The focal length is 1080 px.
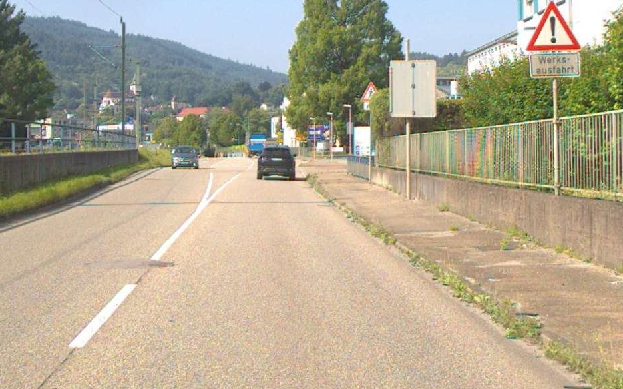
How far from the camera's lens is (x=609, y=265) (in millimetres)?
13500

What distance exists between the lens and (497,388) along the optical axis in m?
7.19

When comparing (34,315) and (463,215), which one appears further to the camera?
(463,215)

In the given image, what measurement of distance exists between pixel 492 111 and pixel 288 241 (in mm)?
7530

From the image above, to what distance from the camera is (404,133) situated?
3644 centimetres

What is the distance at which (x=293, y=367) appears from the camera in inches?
308

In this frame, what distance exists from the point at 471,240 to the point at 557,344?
9181mm

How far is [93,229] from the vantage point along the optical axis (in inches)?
816

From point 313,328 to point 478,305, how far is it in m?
2.24

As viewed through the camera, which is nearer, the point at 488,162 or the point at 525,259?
the point at 525,259

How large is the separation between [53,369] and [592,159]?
30.2 feet

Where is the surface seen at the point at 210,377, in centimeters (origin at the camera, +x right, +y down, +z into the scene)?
(-70, 120, 746)

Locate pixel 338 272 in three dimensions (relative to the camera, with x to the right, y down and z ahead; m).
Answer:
(0.34, 0.95, 13.89)

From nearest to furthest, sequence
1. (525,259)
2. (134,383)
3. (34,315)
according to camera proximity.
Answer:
(134,383) → (34,315) → (525,259)

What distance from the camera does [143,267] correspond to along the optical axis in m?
14.2

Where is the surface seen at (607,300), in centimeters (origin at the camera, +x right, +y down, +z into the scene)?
(290, 99, 1068)

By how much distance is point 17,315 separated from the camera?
10.1 metres

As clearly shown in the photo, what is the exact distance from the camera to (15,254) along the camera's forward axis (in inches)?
625

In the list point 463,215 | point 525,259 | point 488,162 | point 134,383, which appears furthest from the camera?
point 463,215

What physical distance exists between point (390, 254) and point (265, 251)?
1.94m

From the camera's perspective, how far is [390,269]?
14416 millimetres

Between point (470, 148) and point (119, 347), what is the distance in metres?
15.8

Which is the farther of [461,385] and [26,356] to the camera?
[26,356]
